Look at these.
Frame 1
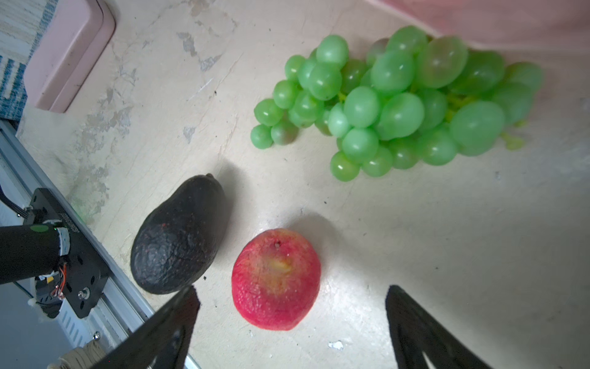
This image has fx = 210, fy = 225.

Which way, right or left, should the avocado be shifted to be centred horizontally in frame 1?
Right
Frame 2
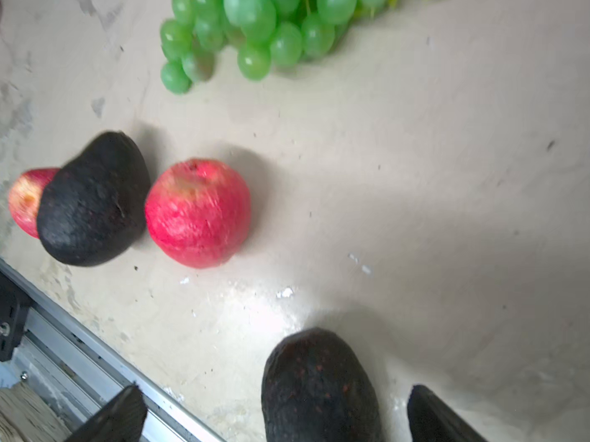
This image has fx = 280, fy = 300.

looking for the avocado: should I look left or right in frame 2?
Left
